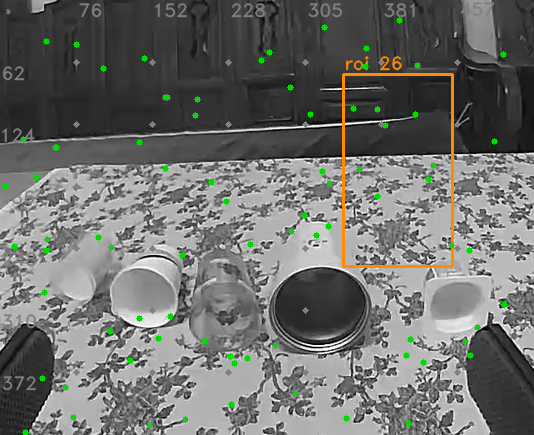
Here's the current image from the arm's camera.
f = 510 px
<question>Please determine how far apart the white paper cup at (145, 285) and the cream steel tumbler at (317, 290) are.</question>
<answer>0.175 m.</answer>
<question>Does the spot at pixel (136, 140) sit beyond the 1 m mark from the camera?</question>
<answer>Yes.</answer>
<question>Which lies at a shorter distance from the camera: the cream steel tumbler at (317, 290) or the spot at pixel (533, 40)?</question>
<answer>The cream steel tumbler at (317, 290).</answer>
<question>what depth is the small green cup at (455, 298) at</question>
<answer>0.443 m.</answer>
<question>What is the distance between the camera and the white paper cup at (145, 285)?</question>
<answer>0.509 m.</answer>
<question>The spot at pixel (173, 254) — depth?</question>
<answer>0.568 m.</answer>
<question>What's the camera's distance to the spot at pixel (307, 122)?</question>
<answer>1.540 m.</answer>
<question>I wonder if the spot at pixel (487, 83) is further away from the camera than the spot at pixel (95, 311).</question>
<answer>Yes.</answer>
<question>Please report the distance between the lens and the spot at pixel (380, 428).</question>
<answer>0.371 m.</answer>
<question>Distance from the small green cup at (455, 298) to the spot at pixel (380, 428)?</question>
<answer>0.142 m.</answer>
